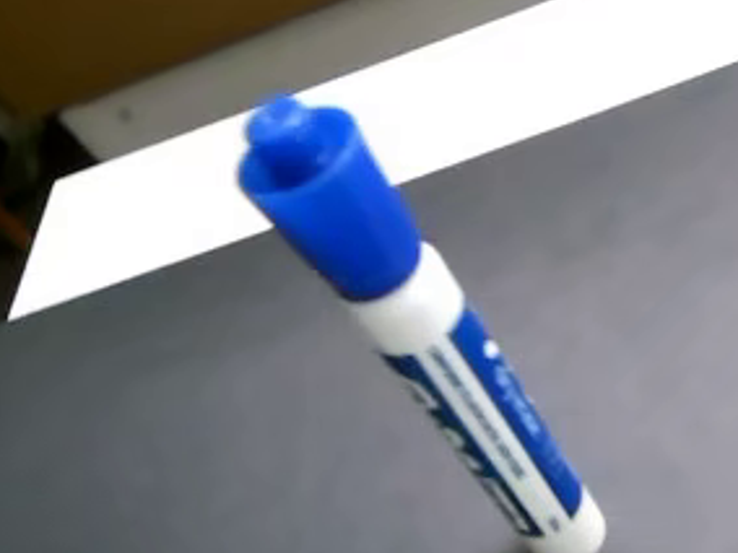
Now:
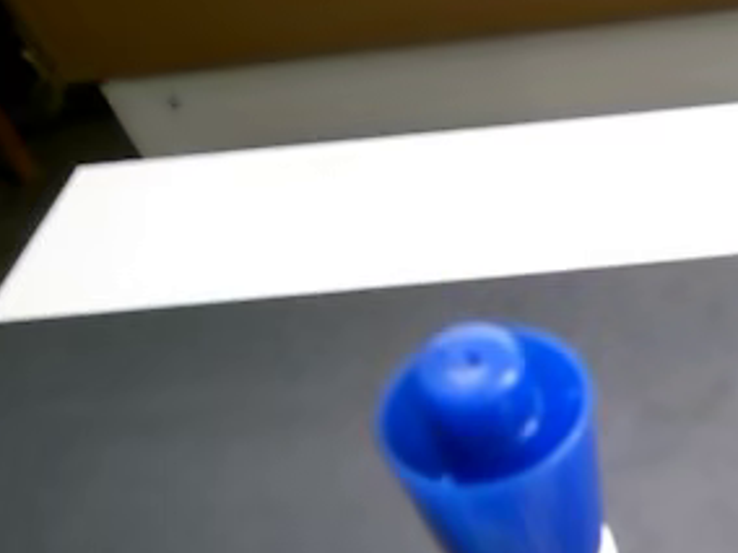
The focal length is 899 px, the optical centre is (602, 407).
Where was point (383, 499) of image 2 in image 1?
[354, 368]
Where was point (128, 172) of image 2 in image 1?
[97, 172]
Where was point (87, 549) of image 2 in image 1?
[134, 460]
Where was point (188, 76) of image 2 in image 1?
[130, 87]
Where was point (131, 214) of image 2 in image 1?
[106, 206]
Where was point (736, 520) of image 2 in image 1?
[631, 312]
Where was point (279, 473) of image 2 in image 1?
[269, 370]
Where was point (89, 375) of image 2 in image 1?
[104, 336]
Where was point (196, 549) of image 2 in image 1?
[217, 439]
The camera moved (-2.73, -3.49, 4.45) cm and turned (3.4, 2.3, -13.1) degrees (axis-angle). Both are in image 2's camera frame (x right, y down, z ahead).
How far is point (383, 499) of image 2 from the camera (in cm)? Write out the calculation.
In image 1: (354, 368)
Lens distortion: small
Corrected for the turn = (354, 368) rotated by (-3.4, -2.3, 13.1) degrees = (325, 361)
Shift in y = 361 - 499 = -138 px
Pixels from centre = 361 - 407 = -46 px
Depth = (focal length * move down - pixels from centre * move ahead) / shift = (899 * (-3.49) - (-46) * 4.45) / (-138) = (-3137.51 - (-204.7)) / (-138) = -2932.81 / (-138) = 21.3 cm
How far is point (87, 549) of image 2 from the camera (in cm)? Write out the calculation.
In image 1: (134, 460)
Lens distortion: small
Corrected for the turn = (134, 460) rotated by (-3.4, -2.3, 13.1) degrees = (81, 401)
Shift in y = 401 - 549 = -148 px
Pixels from centre = 401 - 407 = -6 px
Depth = (focal length * move down - pixels from centre * move ahead) / shift = (899 * (-3.49) - (-6) * 4.45) / (-148) = (-3137.51 - (-26.7)) / (-148) = -3110.81 / (-148) = 21.0 cm
